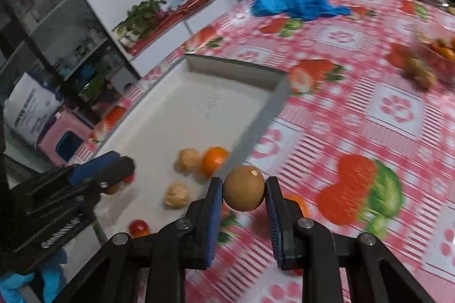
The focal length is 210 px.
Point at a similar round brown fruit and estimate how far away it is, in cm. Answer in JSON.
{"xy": [245, 182], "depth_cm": 11.3}
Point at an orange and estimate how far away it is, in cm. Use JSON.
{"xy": [214, 157], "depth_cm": 20.7}
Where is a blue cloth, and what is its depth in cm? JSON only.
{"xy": [306, 7], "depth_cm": 38.4}
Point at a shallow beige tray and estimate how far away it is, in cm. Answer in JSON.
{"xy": [209, 102], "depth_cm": 30.5}
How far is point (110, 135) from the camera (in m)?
0.29
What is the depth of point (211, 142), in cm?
26.0
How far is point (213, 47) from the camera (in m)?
0.40
